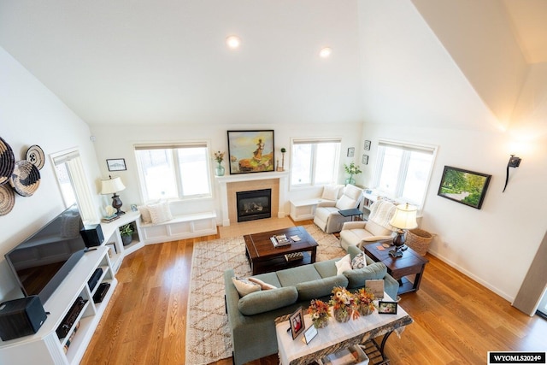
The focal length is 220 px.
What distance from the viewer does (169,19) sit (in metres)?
2.65

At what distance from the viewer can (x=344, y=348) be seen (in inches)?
86.5

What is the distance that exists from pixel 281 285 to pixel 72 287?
260 centimetres

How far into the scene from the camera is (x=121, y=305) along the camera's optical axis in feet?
11.2

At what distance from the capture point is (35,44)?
104 inches

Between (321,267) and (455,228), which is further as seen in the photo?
(455,228)

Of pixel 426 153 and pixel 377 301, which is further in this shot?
pixel 426 153

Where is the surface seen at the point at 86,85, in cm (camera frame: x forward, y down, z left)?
(340, -146, 283)

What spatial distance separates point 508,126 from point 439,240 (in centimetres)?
227

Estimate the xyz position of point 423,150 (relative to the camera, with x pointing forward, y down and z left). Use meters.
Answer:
(4.59, -0.66, -3.07)

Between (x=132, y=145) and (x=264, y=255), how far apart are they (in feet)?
11.7

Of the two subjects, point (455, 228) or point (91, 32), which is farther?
point (455, 228)

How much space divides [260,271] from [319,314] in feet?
6.21

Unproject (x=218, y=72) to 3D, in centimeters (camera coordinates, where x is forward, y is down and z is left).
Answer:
(357, -175, 88)

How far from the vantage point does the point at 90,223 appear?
13.8ft

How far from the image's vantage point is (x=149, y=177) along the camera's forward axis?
5.12m

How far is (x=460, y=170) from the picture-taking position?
3.96 meters

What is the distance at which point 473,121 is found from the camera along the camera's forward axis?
3523 millimetres

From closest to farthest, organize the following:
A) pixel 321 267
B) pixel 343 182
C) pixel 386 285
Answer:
pixel 386 285 < pixel 321 267 < pixel 343 182

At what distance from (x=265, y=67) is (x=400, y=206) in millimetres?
3076

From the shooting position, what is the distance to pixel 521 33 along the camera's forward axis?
8.75 ft

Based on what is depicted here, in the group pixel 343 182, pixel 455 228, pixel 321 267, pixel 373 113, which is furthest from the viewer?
pixel 343 182

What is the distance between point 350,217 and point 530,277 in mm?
2894
